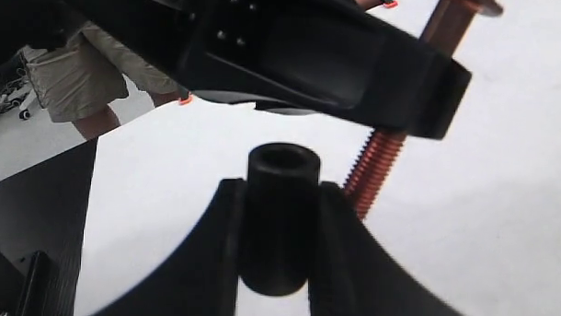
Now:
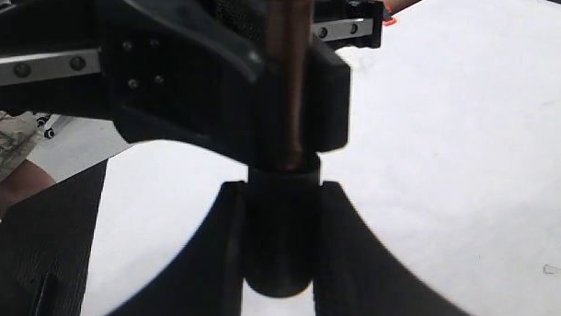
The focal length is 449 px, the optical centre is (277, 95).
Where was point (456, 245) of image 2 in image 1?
[472, 224]
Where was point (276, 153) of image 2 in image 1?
moved
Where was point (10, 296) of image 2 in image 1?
[0, 273]
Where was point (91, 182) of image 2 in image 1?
[81, 159]
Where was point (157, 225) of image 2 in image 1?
[155, 203]
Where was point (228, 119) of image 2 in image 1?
moved
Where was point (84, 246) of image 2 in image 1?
[76, 224]
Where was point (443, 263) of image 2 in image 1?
[460, 241]
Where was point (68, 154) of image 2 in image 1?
[44, 135]
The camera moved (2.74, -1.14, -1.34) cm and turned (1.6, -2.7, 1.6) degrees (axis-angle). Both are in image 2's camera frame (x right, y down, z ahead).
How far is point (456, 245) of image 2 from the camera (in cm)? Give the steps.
Match in image 1: (472, 224)
Lens distortion: small
Without the rotation = (472, 224) rotated by (-1.6, 2.7, -1.6) degrees = (503, 235)
Disparity in x = 503 - 456 = 47 px
Pixels from centre = 503 - 277 = 226 px
Depth = (focal length * move right - pixels from centre * move ahead) / disparity = (449 * 2.74 - 226 * (-1.34)) / 47 = (1230.26 - (-302.84)) / 47 = 1533.1 / 47 = 32.6 cm
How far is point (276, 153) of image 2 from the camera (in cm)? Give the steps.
Match in image 1: it moved, so can't triangulate
Depth by eye: about 10.2 cm
